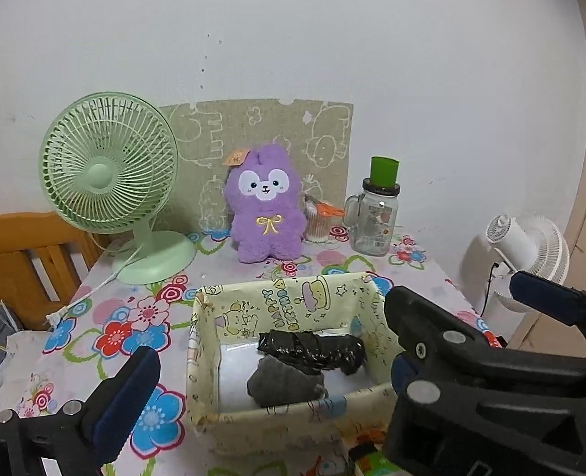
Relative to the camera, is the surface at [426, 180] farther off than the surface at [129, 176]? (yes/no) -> Yes
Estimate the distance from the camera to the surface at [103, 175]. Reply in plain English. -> About 29.9 centimetres from the camera.
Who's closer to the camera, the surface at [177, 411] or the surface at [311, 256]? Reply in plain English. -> That's the surface at [177, 411].
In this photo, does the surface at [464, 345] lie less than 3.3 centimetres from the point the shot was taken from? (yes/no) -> No
